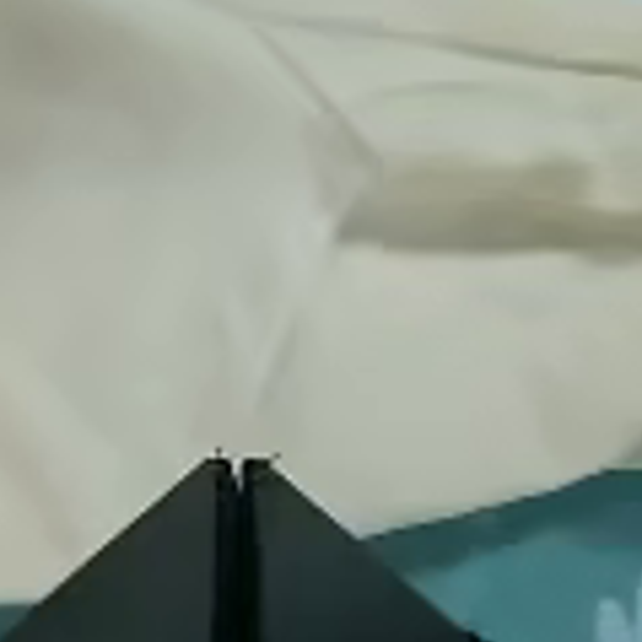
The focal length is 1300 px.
Prompt: Find the distance between the point at [601, 396] and the camera. In inches, please. No need to be exact. Reply in plain English.
Response: The point at [601, 396] has a depth from the camera of 15 inches.

Prompt: Less than 6.9 inches from the camera: is that where the point at [191, 229] is? Write 1 for yes and 0 for no.
Response: 0

Prompt: Estimate depth: the point at [509, 477]. In inches, please. No need to be exact. Reply in plain English.
Response: The camera depth at the point at [509, 477] is 14 inches.

Prompt: How far does the point at [99, 374] lie from the point of view of this shot (inches)? No need to be exact. Reply in plain English.
Response: The camera depth at the point at [99, 374] is 11 inches.

Prompt: Is the camera more than 6.2 inches away from the point at [633, 418]? Write 1 for yes and 0 for no.
Response: 1

Prompt: How far is the point at [493, 153] from me, looking through this camera (inches)? No need to be exact. Reply in plain English.
Response: From the viewpoint of this photo, the point at [493, 153] is 14 inches away.

Prompt: What's the depth of the point at [623, 347] in this frame (inches)? No need to be exact. Reply in plain English.
Response: The range from the camera to the point at [623, 347] is 15 inches.

